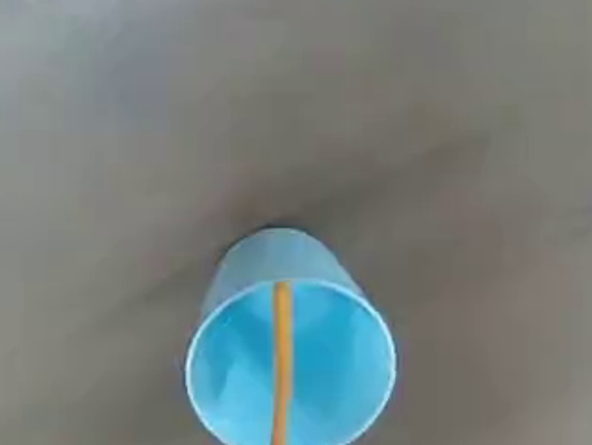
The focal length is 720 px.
**Tell me how far into the scene the surface at (47, 52) sits, measured from the camera.**
28.9 centimeters

**What's the depth to the surface at (284, 80)?**
30.2 centimeters

**Depth estimate for the surface at (190, 434), please.**
35.5 centimeters

**I'd like the distance from the camera to the surface at (407, 236).**
33.0 centimeters

**How far away from the viewer does the surface at (180, 343) sit?**
33.8 centimeters

**How far is it from the surface at (407, 236) over to the surface at (284, 80)?**
9.0 centimeters

**Work out how far the surface at (47, 52) is from the surface at (190, 434).**
19.0 centimeters

**For this image, determine the depth of the surface at (501, 375).**
36.1 centimeters

